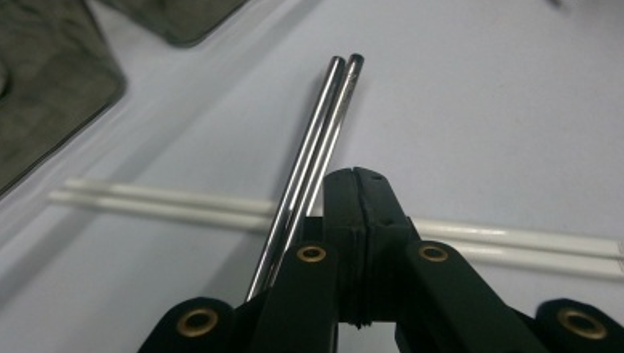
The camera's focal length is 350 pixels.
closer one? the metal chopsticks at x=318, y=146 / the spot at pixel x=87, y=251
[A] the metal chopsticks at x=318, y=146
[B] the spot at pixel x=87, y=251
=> [B] the spot at pixel x=87, y=251
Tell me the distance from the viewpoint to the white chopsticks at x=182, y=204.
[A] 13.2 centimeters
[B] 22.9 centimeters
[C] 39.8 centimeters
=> [A] 13.2 centimeters
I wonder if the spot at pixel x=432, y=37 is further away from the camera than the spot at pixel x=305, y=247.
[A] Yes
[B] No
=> [A] Yes
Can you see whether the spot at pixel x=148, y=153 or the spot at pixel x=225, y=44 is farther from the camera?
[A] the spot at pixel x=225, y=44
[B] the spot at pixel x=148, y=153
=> [A] the spot at pixel x=225, y=44
